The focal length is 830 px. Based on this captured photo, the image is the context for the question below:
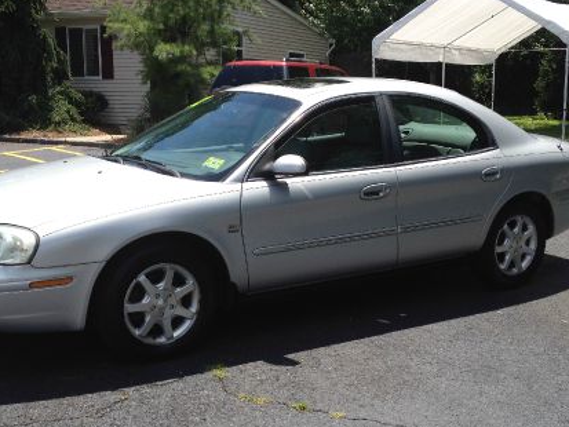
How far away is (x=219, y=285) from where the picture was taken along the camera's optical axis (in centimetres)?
480

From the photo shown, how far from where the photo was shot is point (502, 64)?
2950 cm

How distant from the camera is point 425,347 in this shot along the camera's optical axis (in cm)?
495

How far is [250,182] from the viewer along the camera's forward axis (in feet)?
15.9

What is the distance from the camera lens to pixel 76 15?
951 inches

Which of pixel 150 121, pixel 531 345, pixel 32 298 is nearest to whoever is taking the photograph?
pixel 32 298

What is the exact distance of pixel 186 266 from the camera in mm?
4616

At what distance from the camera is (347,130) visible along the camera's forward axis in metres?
5.37

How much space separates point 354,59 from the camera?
2984cm

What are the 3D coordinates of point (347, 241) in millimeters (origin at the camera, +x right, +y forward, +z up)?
(396, 5177, -177)

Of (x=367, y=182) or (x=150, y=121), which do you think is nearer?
(x=367, y=182)

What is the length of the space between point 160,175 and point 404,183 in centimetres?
159

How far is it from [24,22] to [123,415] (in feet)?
65.5

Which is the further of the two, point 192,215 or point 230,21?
point 230,21

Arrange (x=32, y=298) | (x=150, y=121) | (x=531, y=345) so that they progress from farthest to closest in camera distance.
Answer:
1. (x=150, y=121)
2. (x=531, y=345)
3. (x=32, y=298)

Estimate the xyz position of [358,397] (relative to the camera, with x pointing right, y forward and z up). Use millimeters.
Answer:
(379, 4177, -936)

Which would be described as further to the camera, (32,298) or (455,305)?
(455,305)

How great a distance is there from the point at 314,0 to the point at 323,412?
84.5 feet

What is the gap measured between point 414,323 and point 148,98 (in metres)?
14.0

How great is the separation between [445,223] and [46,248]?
8.90ft

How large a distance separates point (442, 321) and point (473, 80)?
24446 mm

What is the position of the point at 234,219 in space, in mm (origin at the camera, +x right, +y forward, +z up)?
(-281, 4721, -36)

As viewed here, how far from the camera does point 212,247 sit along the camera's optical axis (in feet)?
15.4
